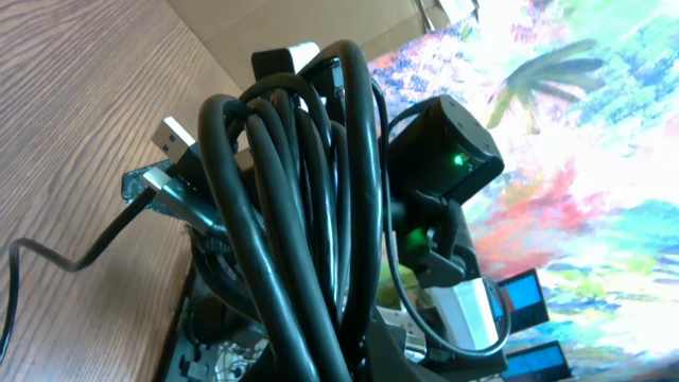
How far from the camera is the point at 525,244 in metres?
1.37

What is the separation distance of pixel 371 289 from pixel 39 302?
0.40 meters

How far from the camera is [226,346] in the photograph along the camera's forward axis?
0.46 m

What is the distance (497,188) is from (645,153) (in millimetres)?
429

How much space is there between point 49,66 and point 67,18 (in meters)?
0.09

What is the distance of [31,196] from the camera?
1.159 ft

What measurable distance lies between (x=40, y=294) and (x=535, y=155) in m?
1.13

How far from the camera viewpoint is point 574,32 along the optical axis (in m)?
0.75

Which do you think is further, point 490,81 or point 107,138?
point 490,81

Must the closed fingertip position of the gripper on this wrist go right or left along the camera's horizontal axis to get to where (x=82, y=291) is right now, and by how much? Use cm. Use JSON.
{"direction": "left", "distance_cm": 27.6}

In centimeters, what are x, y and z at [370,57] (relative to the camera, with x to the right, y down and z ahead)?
(6.7, -29.7, 76.4)

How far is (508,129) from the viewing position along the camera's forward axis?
948 mm

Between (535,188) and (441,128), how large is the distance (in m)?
1.07

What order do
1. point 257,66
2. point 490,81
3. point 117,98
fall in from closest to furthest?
point 257,66
point 117,98
point 490,81

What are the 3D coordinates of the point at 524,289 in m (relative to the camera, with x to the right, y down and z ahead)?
(0.732, 0.389, 1.361)

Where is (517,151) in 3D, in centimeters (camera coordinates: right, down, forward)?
(51.9, -11.8, 100.8)

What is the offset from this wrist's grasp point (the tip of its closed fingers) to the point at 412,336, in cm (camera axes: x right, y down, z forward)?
(9.5, 15.6, 35.3)

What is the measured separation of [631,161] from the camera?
1.05 m

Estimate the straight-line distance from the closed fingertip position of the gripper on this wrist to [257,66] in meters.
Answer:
0.17

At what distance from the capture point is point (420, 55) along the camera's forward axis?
78.7 cm

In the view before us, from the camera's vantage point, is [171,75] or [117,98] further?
[171,75]

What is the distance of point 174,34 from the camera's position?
658mm

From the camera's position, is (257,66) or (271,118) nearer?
(271,118)

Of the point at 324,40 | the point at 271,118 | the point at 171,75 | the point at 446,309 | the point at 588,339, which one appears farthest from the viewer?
the point at 588,339

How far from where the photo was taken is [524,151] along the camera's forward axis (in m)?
1.01

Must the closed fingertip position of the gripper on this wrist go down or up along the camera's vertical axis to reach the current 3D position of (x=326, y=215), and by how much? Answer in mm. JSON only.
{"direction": "up", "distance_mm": 28}

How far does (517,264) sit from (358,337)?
1.62 metres
